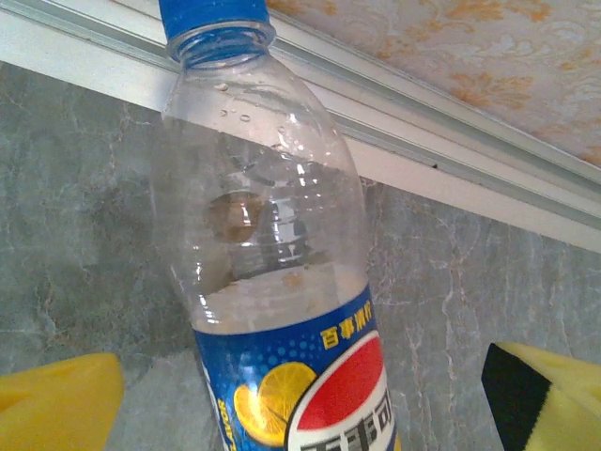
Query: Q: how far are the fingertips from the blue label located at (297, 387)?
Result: ~0.6 cm.
